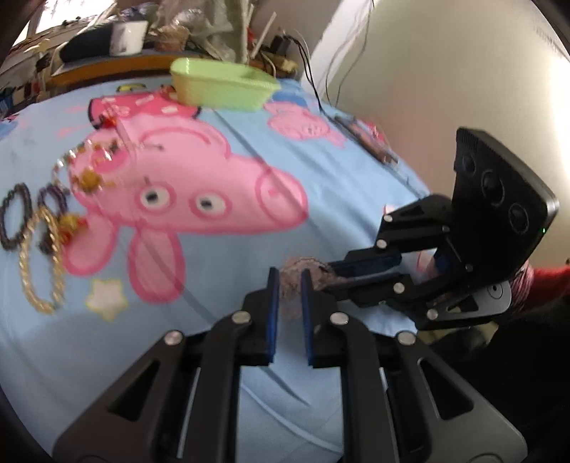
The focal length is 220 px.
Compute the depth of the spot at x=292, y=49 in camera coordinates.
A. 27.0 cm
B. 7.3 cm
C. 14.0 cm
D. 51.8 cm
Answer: D
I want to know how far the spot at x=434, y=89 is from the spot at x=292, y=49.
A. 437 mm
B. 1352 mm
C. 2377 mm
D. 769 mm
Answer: A
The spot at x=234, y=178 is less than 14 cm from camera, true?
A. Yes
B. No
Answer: B
